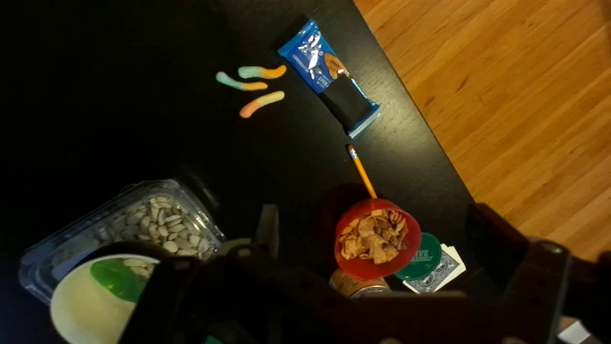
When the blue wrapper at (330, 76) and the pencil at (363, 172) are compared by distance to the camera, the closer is the blue wrapper.
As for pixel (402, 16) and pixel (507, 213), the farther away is pixel (507, 213).
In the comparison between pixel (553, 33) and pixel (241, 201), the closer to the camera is pixel (241, 201).
